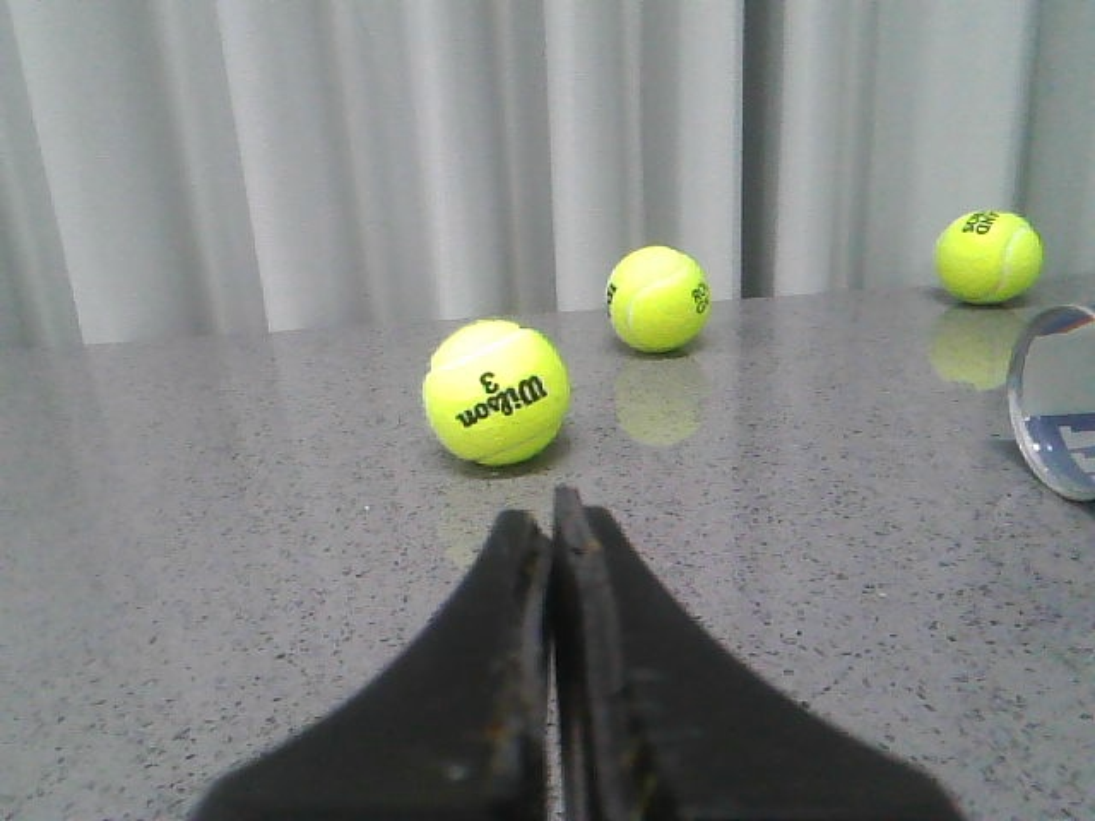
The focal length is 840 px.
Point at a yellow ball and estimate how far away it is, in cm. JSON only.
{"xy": [497, 385], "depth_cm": 36.8}
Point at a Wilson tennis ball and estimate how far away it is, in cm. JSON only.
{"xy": [989, 248], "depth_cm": 57.2}
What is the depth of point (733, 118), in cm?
63.1
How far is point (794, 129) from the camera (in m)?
0.640
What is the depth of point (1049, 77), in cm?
64.7
